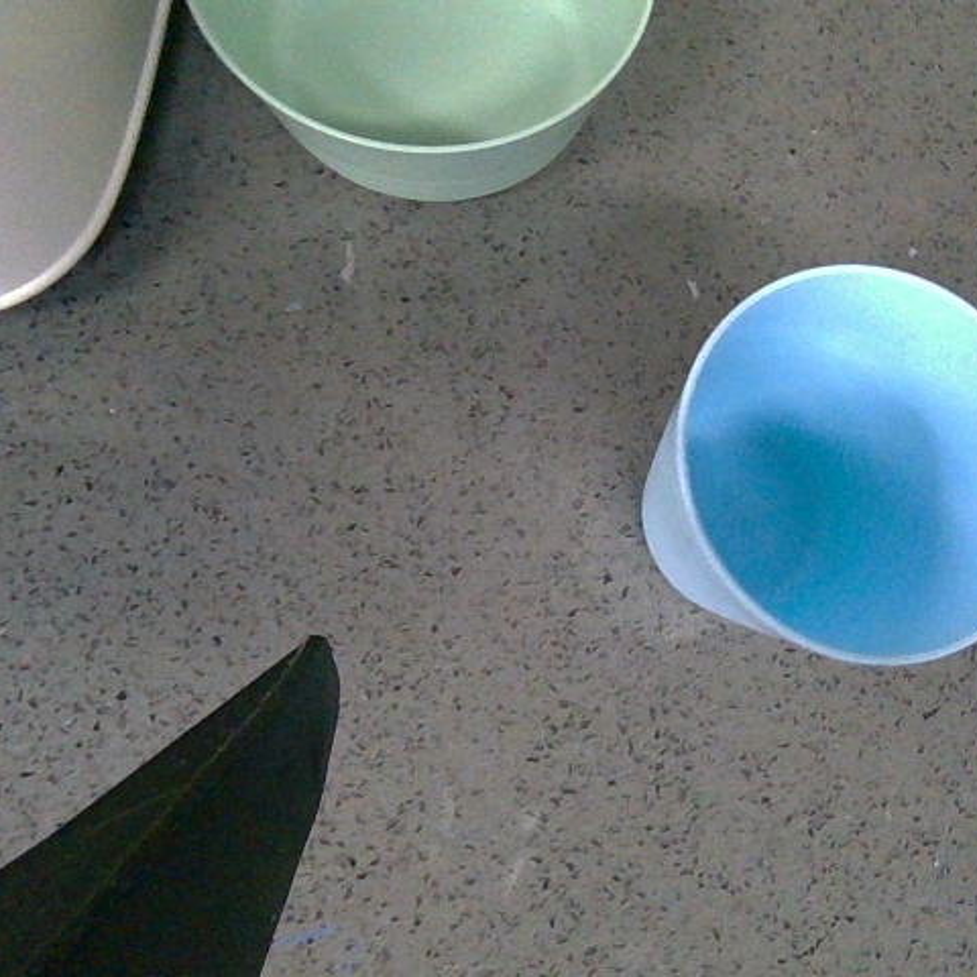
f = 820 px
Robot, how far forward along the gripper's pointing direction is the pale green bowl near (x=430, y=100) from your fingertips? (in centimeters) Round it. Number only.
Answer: 19
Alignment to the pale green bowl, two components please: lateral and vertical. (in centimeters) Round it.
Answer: left 5, up 5
